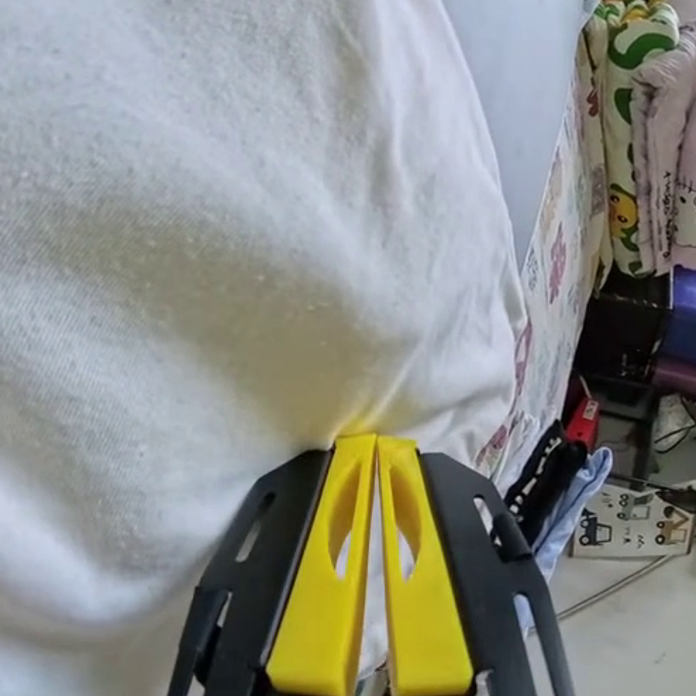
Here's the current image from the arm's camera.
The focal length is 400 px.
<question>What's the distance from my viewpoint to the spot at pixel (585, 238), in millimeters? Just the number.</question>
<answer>1504</answer>
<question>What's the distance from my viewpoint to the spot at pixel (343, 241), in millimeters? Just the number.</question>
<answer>181</answer>
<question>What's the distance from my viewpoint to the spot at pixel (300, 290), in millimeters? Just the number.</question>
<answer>171</answer>
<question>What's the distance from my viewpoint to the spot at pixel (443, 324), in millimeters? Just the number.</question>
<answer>282</answer>
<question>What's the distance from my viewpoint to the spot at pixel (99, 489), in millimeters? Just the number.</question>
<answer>122</answer>
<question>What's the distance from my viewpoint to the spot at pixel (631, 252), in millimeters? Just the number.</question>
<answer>1953</answer>
